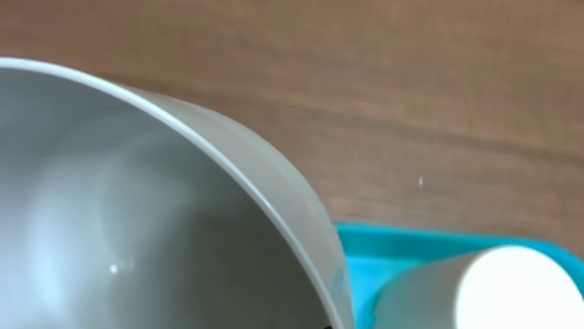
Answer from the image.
Prompt: Which of the two, the point at column 257, row 240 or the point at column 532, row 44, is further from the camera?
Response: Probably the point at column 532, row 44.

Prompt: Who is nearer to the camera, the point at column 583, row 177 or the point at column 356, row 251?
Response: The point at column 356, row 251 is in front.

Prompt: How far is the point at column 112, row 12 from me, looking through this camera?
Response: 30.0 centimeters or so.

Prompt: Nearer to camera: the point at column 574, row 37, or the point at column 58, row 246?
Response: The point at column 58, row 246 is closest.

